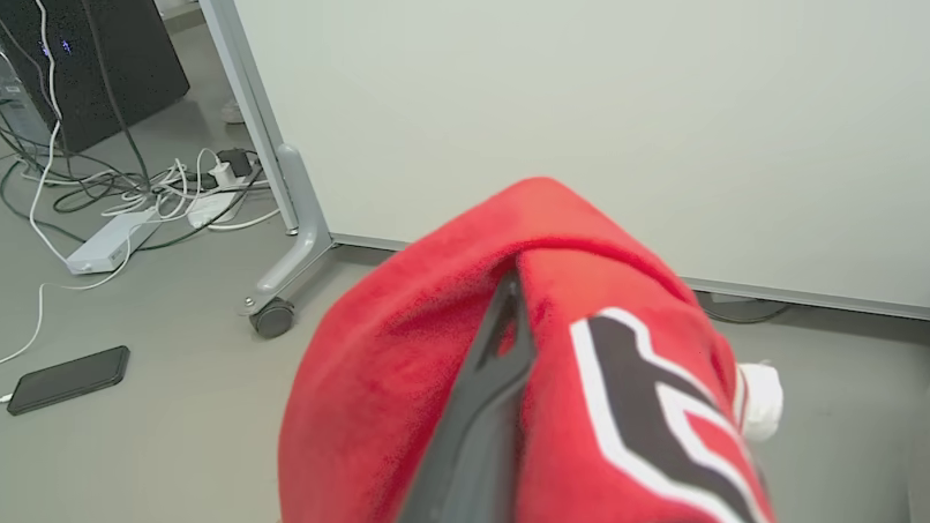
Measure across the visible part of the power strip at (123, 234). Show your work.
Physical size ≈ 20.6 cm
Opposite edges: (77, 275), (152, 210)
Size in pixels = sqrt((152 - 77)^2 + (275 - 210)^2) = 99 px
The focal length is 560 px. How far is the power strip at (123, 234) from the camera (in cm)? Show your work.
Distance from the camera = focal length * physical size / size in pixels = 560 * 20.6 / 99 = 116.5 cm
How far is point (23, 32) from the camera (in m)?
1.368
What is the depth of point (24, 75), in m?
1.398
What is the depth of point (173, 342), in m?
0.881
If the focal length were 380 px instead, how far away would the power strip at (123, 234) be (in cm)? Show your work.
Distance from the camera = focal length * physical size / size in pixels = 380 * 20.6 / 99 = 79.1 cm
